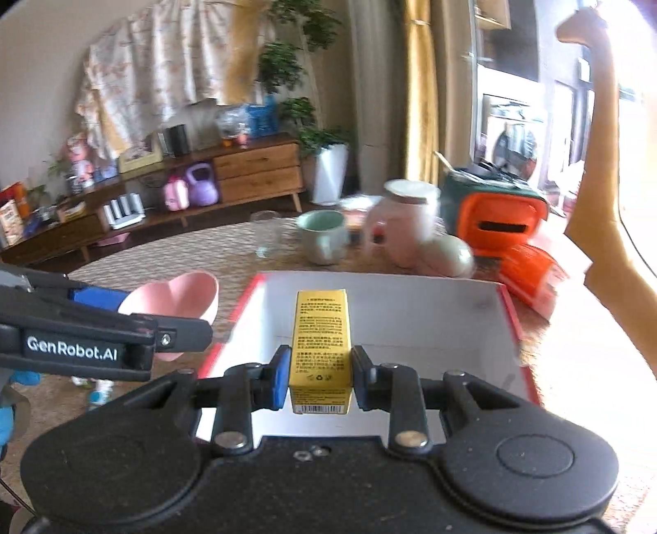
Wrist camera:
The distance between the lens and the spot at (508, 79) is 1315 mm.
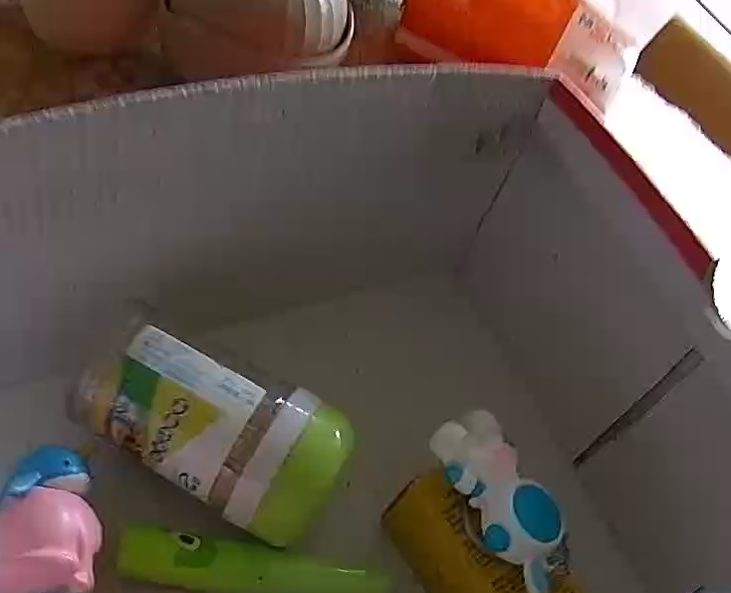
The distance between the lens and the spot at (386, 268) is 290 mm.
